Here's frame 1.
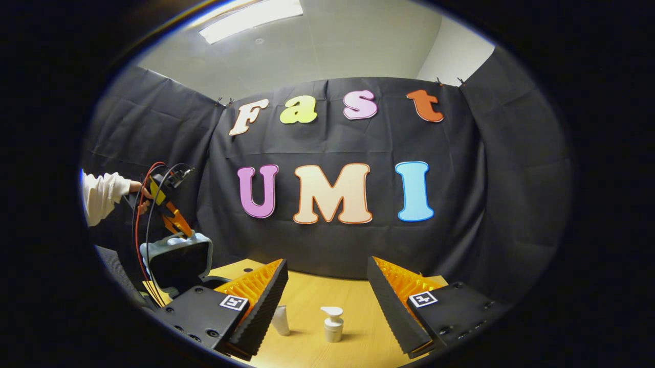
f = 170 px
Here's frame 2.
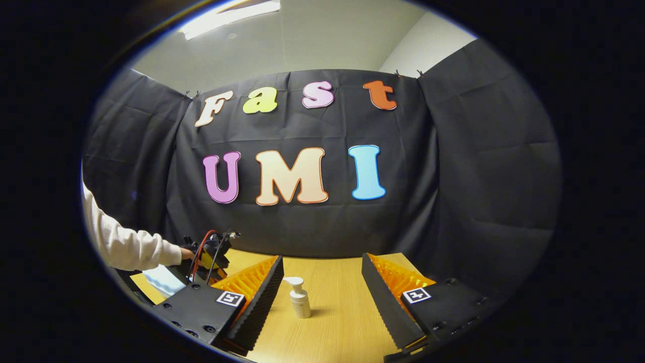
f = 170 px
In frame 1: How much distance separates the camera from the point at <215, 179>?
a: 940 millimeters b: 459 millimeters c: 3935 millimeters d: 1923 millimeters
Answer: a
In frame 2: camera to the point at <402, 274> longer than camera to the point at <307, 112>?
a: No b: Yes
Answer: a
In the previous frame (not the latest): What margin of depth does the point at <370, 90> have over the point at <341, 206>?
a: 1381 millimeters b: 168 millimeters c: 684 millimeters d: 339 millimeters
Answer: b
